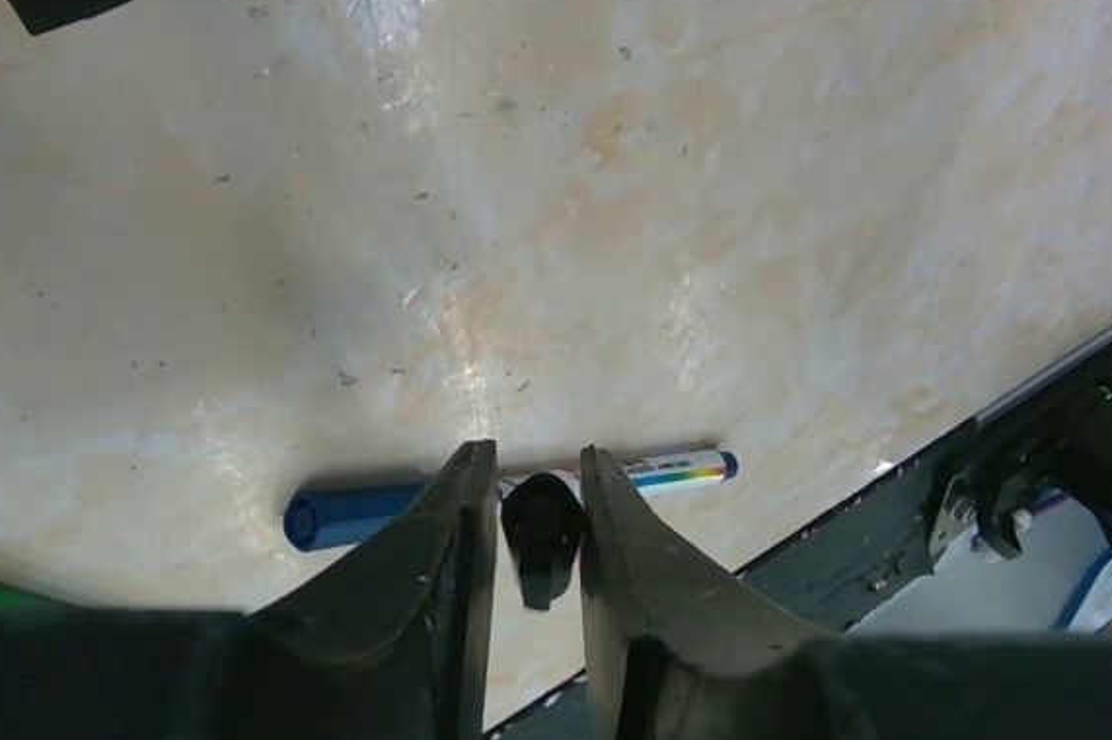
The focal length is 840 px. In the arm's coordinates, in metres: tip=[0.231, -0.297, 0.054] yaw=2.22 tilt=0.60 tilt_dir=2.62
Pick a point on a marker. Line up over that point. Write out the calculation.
Marker: at (332, 517)
Going straight down, the gripper lands at: (426, 351)
Error right in the image ≈ -0.028 m
Error up in the image ≈ -0.028 m
Image right, in the arm's axes = (cos(yaw), sin(yaw)) = (cos(2.22), sin(2.22)) = (-0.605, 0.797)
Image up, in the arm's axes = (-sin(yaw), cos(yaw)) = (-0.797, -0.605)
Move = error right × image right + error up × image up = -0.028 × (-0.605, 0.797) + (-0.028) × (-0.797, -0.605) = (0.039, -0.005) m
Goal = tip + move = (0.231, -0.297) + (0.039, -0.005) = (0.270, -0.302) m
Distance to move = √(0.039² + (-0.005)²) = 0.039 m
Lined up already (within 0.02 m)? 0.039 ≥ 0.02, so no
